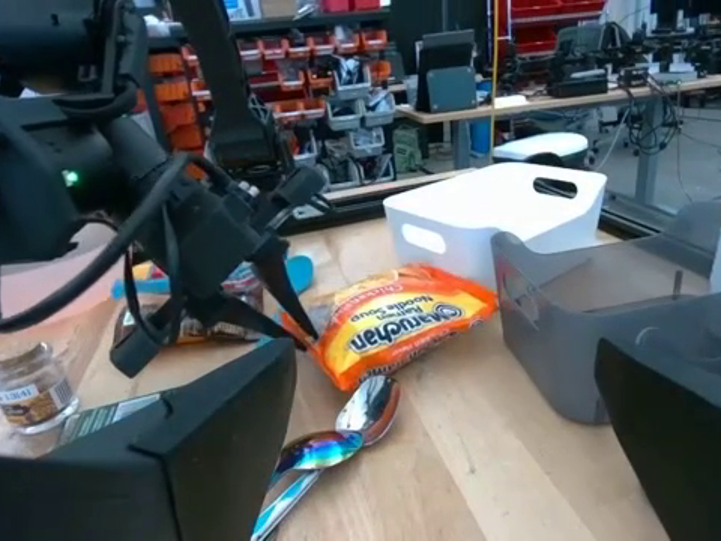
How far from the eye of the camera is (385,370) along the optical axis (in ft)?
1.111

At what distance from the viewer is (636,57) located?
101.46 inches

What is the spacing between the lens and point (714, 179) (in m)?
3.059

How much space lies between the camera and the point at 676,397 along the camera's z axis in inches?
2.98

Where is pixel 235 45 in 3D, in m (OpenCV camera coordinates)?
(-0.135, -0.245, 0.541)

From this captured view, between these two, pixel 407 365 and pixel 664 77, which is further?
pixel 664 77

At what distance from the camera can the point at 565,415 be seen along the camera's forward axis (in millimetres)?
283

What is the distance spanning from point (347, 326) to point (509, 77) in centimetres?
246.8

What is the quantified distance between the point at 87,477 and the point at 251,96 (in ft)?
1.909

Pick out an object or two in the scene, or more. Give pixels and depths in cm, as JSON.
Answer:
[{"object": "polished metal spoon", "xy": [350, 429], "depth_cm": 29.1}]

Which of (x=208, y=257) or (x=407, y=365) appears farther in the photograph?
(x=407, y=365)

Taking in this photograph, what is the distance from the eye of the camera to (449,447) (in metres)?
0.280

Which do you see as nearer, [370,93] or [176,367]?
[176,367]

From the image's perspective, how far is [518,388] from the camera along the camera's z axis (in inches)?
12.52

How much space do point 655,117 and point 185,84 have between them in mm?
2501

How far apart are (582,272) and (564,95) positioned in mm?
2243

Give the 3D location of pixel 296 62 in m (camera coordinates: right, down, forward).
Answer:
(-0.281, -0.931, 2.208)

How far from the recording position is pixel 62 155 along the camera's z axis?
0.240 m
